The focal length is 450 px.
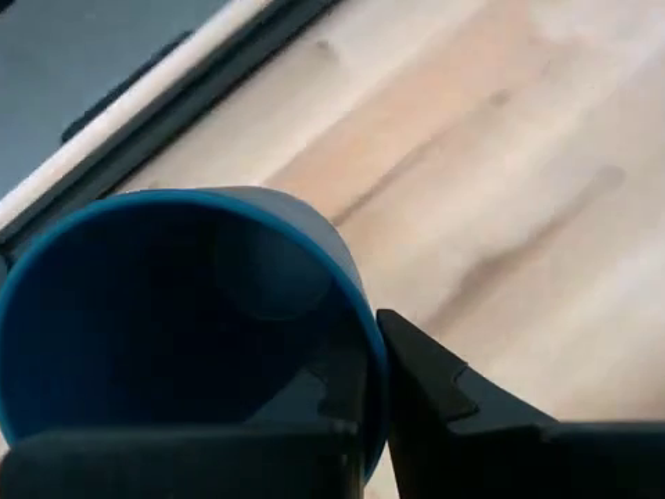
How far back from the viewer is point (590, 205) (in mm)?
270

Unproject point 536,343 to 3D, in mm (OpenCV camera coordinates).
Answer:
(126, 57, 274)

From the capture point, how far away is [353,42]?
0.269 metres

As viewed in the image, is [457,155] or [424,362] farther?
[457,155]

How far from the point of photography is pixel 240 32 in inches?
9.95

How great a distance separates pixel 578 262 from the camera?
0.890ft

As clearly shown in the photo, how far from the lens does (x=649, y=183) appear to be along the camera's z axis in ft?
0.881

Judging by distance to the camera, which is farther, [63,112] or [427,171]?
[63,112]

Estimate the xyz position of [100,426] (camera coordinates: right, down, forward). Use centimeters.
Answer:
(-5.5, 4.2, 10.5)

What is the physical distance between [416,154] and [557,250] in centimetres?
10.4

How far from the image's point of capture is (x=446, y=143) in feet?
0.886

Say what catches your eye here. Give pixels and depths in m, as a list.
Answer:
- dark blue cup [164,333]: 0.143 m

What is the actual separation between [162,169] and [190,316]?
0.481 ft

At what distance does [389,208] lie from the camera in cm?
27.2

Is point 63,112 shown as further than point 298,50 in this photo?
Yes

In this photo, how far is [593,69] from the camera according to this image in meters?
0.266

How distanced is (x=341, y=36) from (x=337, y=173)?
0.082 m

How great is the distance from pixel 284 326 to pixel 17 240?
0.623 ft
